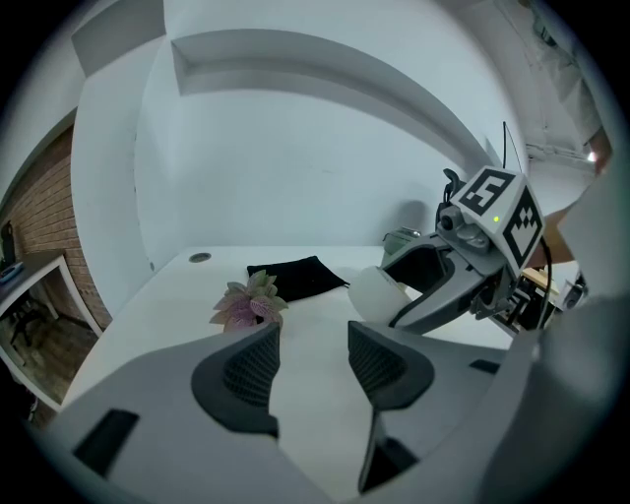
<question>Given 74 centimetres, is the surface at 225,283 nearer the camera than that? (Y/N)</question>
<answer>Y</answer>
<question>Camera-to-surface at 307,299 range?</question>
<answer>~28.3 centimetres</answer>
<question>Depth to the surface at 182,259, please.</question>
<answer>~36.5 centimetres</answer>
